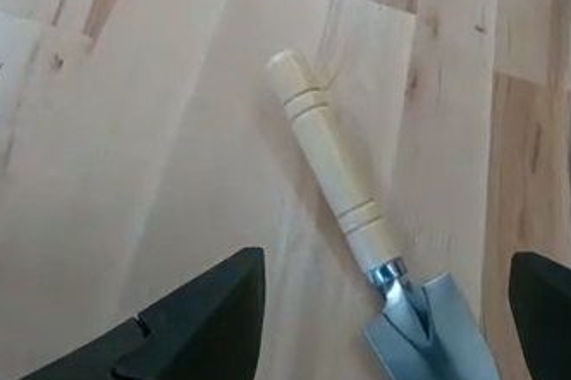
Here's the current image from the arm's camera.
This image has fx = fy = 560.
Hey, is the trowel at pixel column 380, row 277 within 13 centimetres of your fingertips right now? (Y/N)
Y
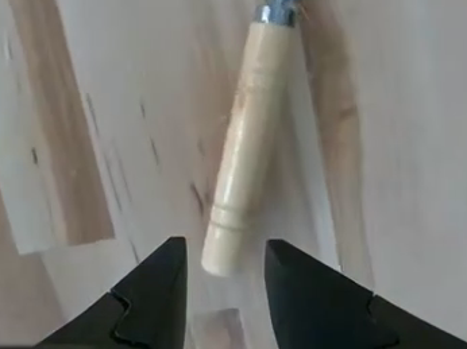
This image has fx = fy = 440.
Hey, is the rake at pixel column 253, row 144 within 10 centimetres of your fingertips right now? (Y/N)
Y
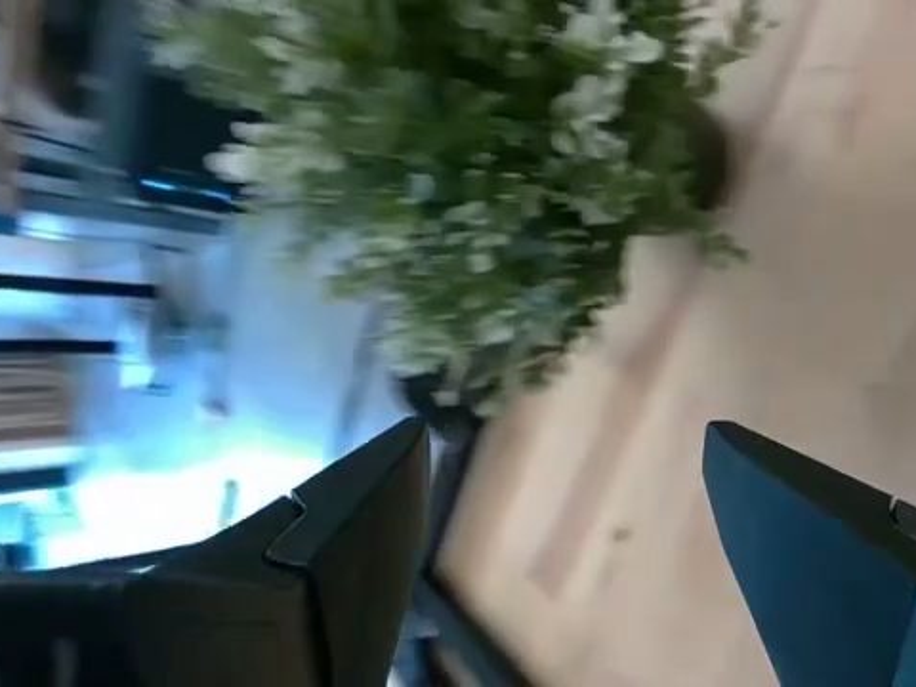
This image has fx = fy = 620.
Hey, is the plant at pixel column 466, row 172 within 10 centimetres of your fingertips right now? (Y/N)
Y
